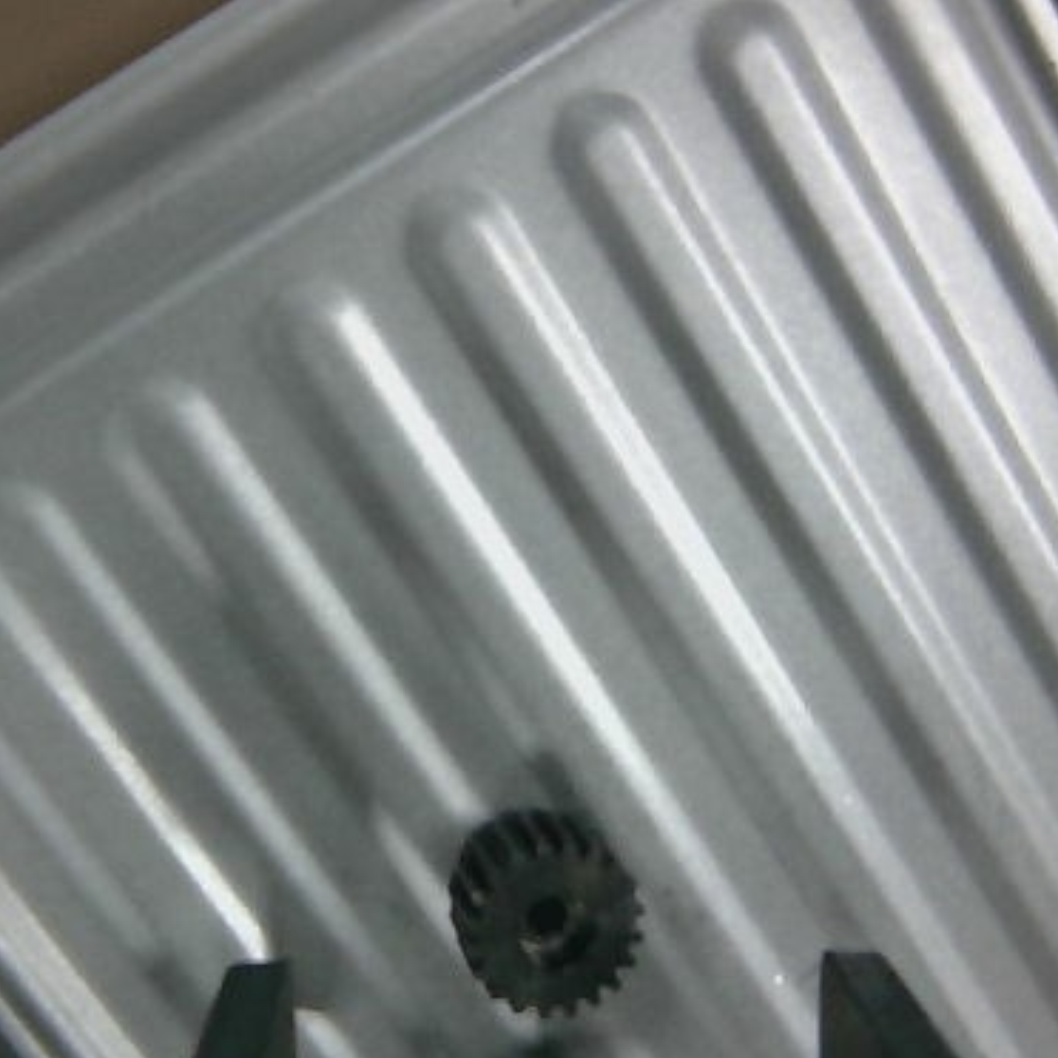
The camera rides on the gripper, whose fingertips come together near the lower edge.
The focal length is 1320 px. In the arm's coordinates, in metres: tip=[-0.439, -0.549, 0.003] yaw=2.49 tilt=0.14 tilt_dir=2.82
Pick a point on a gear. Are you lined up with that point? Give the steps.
Gear: at (541, 897)
Going straight down, the gripper lands at: (546, 1006)
Gap right in the image ≈ -0.003 m
Gap up in the image ≈ 0.018 m
Image right, in the arm's axes = (cos(yaw), sin(yaw)) = (cos(2.49), sin(2.49)) = (-0.795, 0.606)
Image up, in the arm's axes = (-sin(yaw), cos(yaw)) = (-0.606, -0.795)
Move = gap right × image right + gap up × image up = -0.003 × (-0.795, 0.606) + 0.018 × (-0.606, -0.795) = (-0.009, -0.016) m
Target = tip + move = (-0.439, -0.549) + (-0.009, -0.016) = (-0.448, -0.565) m
Distance to move = √((-0.009)² + (-0.016)²) = 0.018 m
Lined up (within 0.02 m)? 0.018 < 0.02, so yes
